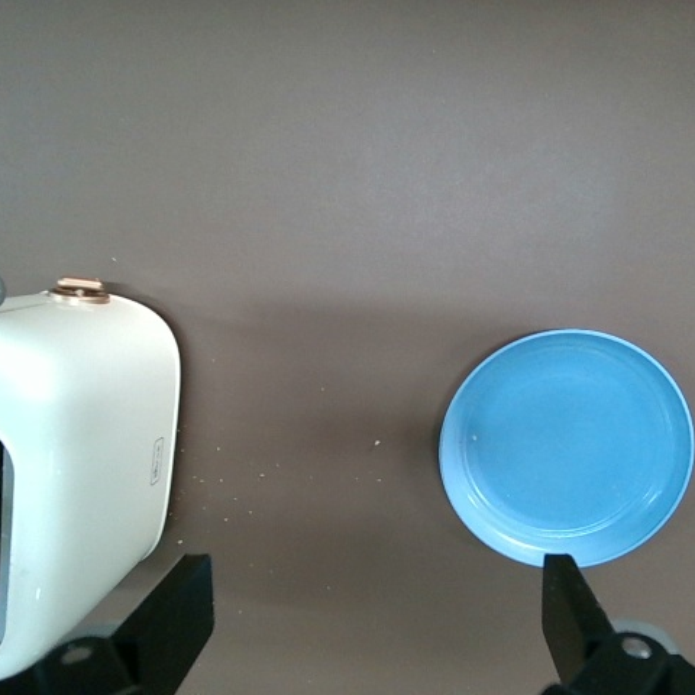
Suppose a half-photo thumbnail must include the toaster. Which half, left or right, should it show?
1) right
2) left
2
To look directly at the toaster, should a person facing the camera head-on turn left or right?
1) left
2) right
2
